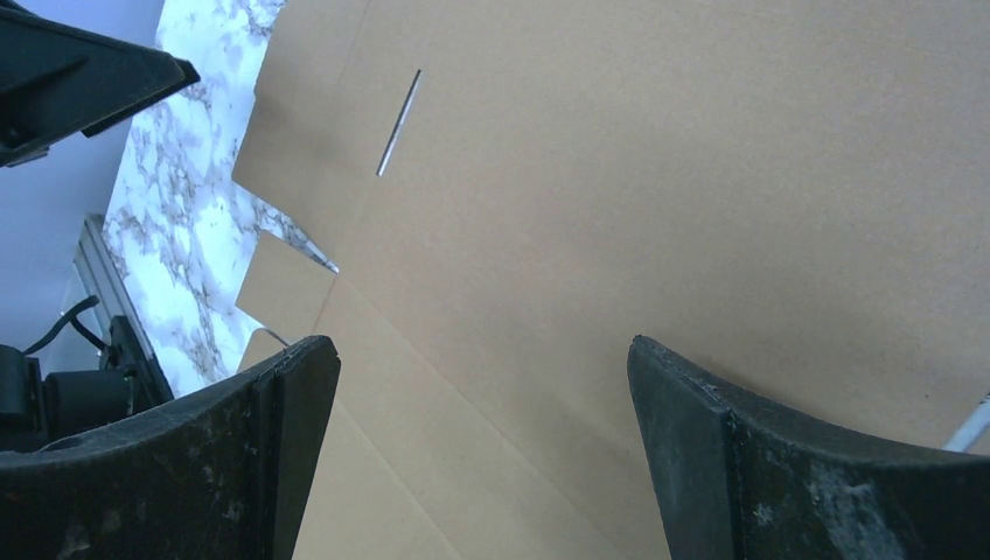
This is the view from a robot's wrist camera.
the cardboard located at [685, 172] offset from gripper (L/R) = Right: 7.1 cm.
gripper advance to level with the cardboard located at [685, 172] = 6.2 cm.
